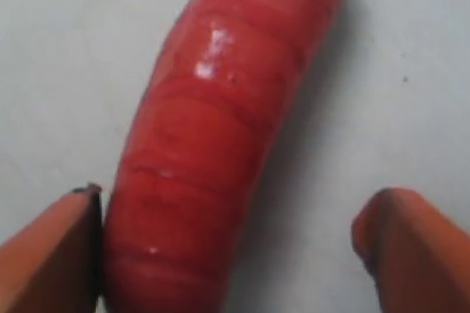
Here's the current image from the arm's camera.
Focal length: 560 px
<question>how far is the red sausage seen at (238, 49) off the gripper line vertically in the hand cam
(Unit: mm) No need to be exact. Positive means down.</question>
<answer>-41</answer>
